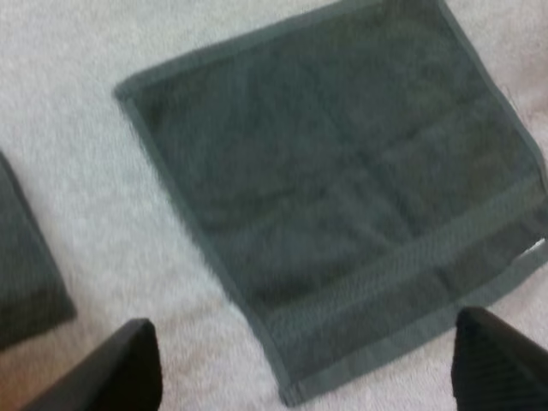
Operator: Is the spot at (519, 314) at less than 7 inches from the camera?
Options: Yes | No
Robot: No
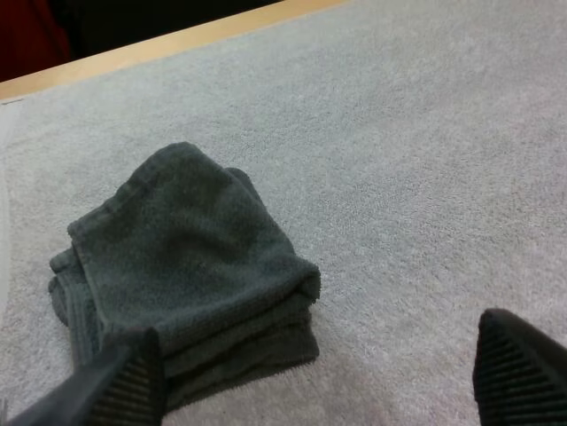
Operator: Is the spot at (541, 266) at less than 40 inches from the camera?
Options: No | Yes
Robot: Yes
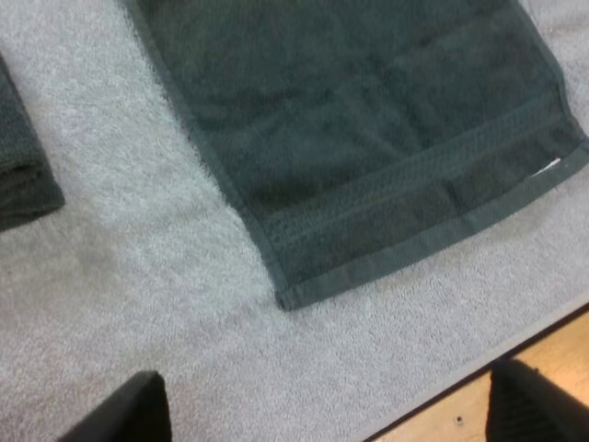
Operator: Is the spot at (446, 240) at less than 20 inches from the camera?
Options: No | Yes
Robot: Yes
